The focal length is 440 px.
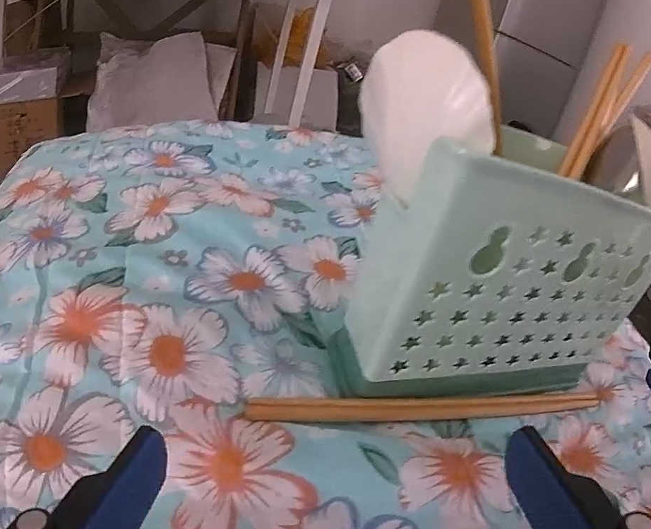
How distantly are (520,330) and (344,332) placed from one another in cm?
9.7

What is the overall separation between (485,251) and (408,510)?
116mm

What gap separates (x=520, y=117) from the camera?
6.495 ft

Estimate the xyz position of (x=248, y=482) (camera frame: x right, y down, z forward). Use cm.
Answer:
(-3.2, 8.7, 15.7)

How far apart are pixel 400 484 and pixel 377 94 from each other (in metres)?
0.166

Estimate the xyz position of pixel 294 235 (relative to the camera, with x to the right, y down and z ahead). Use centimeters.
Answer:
(-2.2, -2.0, 30.3)

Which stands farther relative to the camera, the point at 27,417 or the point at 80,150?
the point at 80,150

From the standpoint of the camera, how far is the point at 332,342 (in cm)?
24.8

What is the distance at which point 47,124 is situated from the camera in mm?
1073

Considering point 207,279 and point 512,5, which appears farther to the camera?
point 512,5

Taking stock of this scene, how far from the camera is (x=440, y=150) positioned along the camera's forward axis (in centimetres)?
14.8

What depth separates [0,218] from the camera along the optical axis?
0.887 ft

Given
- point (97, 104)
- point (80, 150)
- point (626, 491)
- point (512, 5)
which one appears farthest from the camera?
point (512, 5)

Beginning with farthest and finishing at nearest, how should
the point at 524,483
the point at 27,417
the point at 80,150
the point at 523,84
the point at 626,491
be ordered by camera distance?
the point at 523,84 → the point at 80,150 → the point at 626,491 → the point at 27,417 → the point at 524,483

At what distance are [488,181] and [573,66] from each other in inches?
92.12

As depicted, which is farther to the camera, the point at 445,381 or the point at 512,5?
the point at 512,5

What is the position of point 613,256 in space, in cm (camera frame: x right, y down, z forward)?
(15.0, -0.9, 19.1)

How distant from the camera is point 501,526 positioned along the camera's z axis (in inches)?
6.53

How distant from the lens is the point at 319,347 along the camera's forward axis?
243mm

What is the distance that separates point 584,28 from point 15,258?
8.051 feet

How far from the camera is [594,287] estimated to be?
0.670 ft

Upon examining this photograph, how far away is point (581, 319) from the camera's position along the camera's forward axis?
223mm
